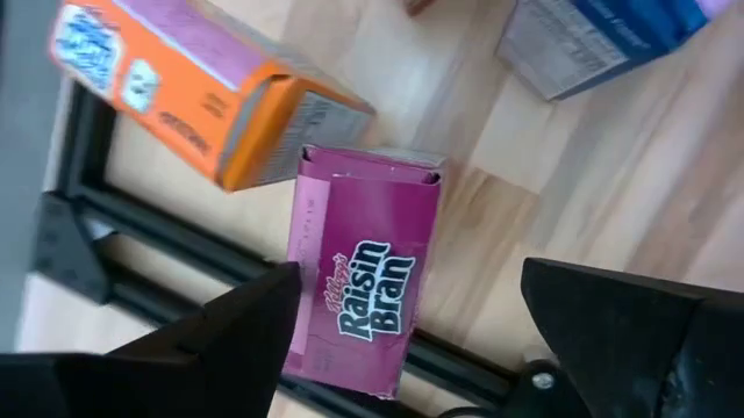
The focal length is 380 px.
approach-axis distance from the gripper tips to the black frame rail located at (x=84, y=199): 13.8 centimetres
finger alignment to the magenta Raisin Bran cereal box located at (x=365, y=192): 1.3 centimetres to the left, then 2.5 centimetres up
the black frame rail located at (x=84, y=199) lateral displacement from the gripper axis: 20.4 centimetres to the left
